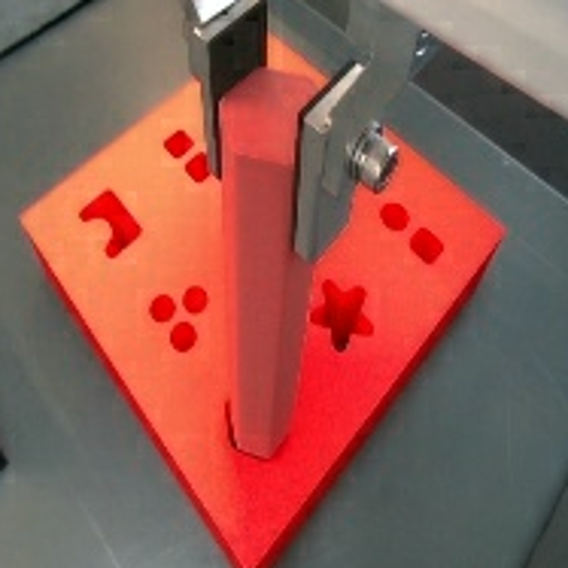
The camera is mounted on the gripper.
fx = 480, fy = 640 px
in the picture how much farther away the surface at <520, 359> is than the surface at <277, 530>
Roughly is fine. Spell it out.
Four inches.
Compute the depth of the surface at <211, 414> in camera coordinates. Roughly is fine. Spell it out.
Ten inches.
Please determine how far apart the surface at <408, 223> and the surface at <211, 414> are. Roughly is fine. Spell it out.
Six inches.
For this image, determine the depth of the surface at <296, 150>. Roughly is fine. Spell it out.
Five inches.
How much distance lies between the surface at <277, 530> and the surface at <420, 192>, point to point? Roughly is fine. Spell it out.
Eight inches.
